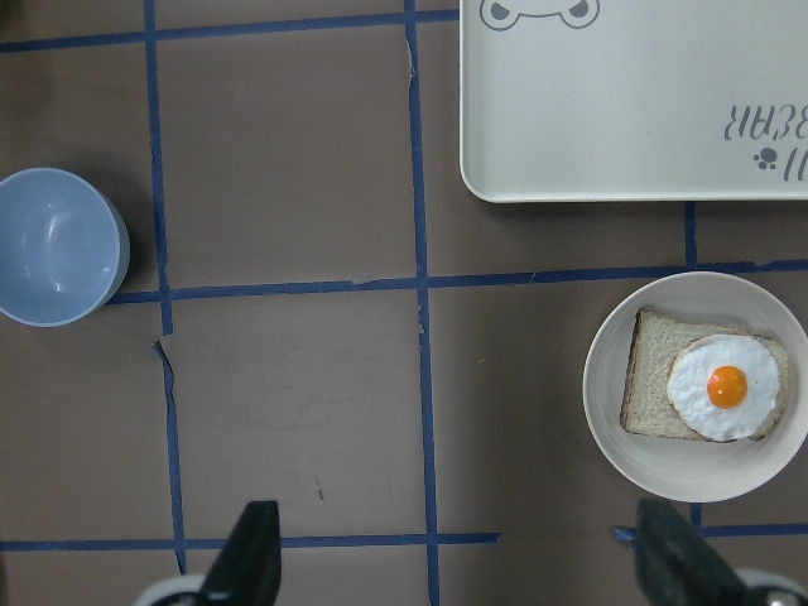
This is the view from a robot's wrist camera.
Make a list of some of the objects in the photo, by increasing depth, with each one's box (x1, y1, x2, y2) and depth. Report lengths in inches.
1. fried egg: [667, 335, 780, 442]; 19.3 in
2. bread slice: [620, 309, 789, 441]; 20.0 in
3. white tray: [461, 0, 808, 202]; 20.4 in
4. white plate: [583, 271, 808, 502]; 20.5 in
5. light blue bowl: [0, 168, 130, 327]; 21.4 in

